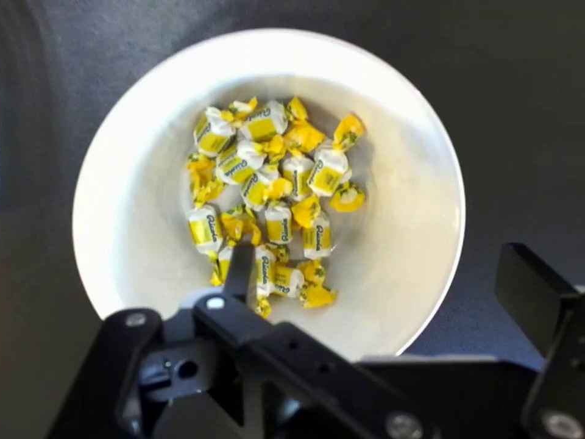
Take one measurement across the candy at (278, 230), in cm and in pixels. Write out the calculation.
True size ~ 2.2 cm
Edge pixels: (278, 205), (278, 244)
Apparent size = 244 - 205 = 39 px
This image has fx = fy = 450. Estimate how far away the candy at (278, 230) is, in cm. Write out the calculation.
Distance from the camera = focal length * true size / apparent size = 450 * 2.2 / 39 = 25.4 cm
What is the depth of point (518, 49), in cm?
24.7
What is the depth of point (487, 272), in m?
0.29
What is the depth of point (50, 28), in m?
0.22
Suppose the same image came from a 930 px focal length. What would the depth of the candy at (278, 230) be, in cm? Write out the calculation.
Distance from the camera = focal length * true size / apparent size = 930 * 2.2 / 39 = 52.5 cm
